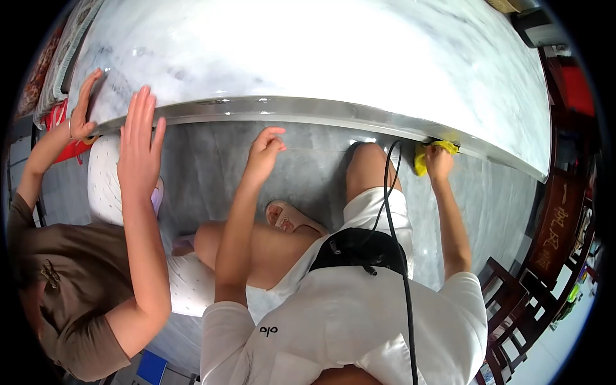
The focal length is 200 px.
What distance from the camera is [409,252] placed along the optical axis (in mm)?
429

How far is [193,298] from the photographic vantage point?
37.2cm

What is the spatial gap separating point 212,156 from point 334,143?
1.425 ft

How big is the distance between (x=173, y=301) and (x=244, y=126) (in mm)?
583

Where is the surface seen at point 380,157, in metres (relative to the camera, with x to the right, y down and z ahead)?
(0.209, -0.119, 0.529)

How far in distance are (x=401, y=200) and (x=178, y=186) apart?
0.805 metres

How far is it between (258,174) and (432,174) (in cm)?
39.8

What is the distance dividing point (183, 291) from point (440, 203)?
2.150ft

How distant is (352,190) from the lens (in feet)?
1.798

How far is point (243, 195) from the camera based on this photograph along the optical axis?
1.053 feet

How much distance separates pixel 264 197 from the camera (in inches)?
27.48

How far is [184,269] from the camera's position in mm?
402

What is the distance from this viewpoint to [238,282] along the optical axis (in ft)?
1.147

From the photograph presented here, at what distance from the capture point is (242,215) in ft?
1.064

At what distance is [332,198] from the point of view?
0.695 metres

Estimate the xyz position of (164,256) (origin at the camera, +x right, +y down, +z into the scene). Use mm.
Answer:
(-250, 101, 269)

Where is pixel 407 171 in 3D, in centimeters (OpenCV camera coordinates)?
(38.0, -10.3, 67.2)
